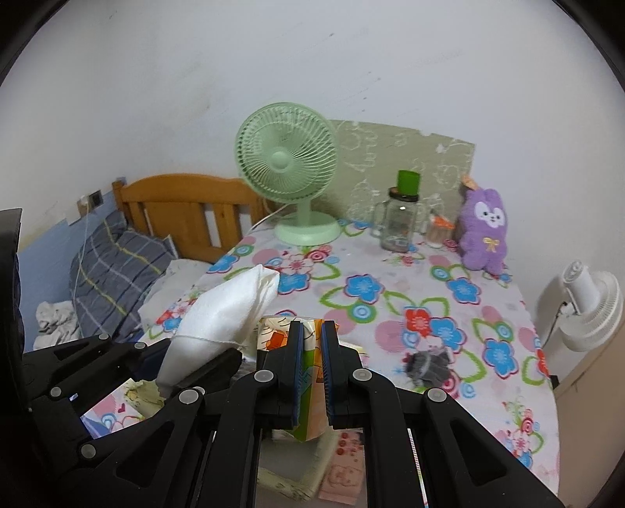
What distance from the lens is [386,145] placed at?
547 millimetres

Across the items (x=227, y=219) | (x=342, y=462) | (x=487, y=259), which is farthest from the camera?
(x=227, y=219)

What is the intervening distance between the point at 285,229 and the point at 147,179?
2.455 ft

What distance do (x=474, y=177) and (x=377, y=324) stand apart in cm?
48.8

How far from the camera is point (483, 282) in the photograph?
450 mm

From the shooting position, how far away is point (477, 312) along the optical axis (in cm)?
37.8

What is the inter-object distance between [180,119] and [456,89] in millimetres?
883

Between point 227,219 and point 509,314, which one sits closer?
point 509,314

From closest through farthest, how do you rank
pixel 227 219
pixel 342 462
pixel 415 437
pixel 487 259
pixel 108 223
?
pixel 415 437 → pixel 342 462 → pixel 487 259 → pixel 227 219 → pixel 108 223

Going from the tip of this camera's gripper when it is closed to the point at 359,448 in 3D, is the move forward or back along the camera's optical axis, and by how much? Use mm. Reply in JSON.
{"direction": "forward", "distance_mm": 77}

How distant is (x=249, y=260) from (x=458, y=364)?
459mm

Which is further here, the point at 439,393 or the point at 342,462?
the point at 342,462

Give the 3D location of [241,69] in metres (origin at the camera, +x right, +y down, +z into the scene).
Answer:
(-0.206, -0.592, 0.516)

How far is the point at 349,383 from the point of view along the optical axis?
7.7cm

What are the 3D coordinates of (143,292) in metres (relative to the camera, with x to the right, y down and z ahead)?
(-0.613, 0.092, 0.725)

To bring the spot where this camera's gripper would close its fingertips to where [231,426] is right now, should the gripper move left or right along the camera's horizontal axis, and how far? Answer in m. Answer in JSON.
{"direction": "left", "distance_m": 0.023}

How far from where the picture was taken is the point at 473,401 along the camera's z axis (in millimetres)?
239

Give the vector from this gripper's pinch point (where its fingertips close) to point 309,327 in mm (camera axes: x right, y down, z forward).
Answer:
(-2, -5, -4)

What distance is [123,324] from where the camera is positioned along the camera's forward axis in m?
0.658

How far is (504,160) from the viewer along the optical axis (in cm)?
43.6

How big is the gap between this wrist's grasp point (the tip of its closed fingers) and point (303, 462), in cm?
18.4

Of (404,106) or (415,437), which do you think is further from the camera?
(404,106)

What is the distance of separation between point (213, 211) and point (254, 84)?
0.467 m

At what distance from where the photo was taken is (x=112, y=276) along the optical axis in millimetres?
719

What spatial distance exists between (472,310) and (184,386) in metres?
0.473

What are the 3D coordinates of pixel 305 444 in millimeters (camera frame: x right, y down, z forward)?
(-6, 193, 211)

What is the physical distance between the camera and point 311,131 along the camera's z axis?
0.390m
